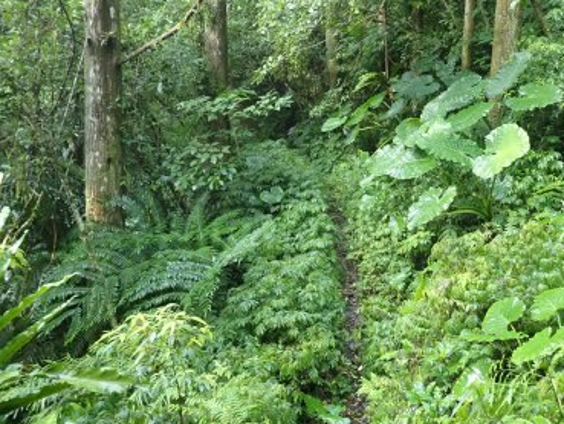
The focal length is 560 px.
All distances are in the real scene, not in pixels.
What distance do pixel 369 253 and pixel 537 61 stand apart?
2.70m

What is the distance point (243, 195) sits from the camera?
7101 millimetres

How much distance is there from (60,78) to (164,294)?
2.79 m

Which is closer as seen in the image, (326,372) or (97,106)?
(326,372)

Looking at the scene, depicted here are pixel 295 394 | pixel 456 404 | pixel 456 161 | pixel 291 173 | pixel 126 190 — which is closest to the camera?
pixel 456 404

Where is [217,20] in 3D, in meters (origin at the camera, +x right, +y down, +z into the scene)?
(-0.85, -2.56, 7.77)

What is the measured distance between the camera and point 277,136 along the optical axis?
1122 cm

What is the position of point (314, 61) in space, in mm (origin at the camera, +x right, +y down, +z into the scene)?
(641, -2907, 11071)

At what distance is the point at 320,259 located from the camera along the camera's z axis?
567 cm

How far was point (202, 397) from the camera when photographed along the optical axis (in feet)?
11.3

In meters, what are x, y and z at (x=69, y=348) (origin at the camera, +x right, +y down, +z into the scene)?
(-1.93, 1.25, 5.25)

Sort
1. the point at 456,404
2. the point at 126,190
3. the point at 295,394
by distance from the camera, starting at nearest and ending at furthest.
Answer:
the point at 456,404
the point at 295,394
the point at 126,190

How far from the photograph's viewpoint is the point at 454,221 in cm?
545

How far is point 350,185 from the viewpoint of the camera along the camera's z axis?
26.1 ft

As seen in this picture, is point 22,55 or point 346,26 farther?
point 346,26

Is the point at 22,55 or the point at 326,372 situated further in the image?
the point at 22,55

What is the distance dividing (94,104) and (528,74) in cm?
453

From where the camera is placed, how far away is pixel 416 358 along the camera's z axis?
3850mm

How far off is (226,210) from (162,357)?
420 centimetres

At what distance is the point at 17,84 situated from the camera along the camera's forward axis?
572 cm

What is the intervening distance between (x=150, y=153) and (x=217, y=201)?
3.18 ft

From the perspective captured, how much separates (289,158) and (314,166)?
548 millimetres

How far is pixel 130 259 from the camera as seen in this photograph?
5.70 metres
